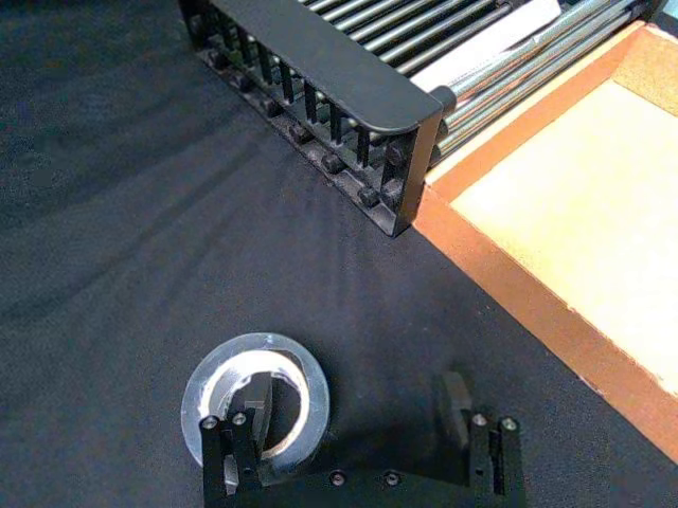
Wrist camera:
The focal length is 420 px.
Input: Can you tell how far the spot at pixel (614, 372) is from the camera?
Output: 17.2 cm
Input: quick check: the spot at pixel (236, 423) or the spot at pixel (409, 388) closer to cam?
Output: The spot at pixel (236, 423)
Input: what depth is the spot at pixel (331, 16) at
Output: 31.7 cm
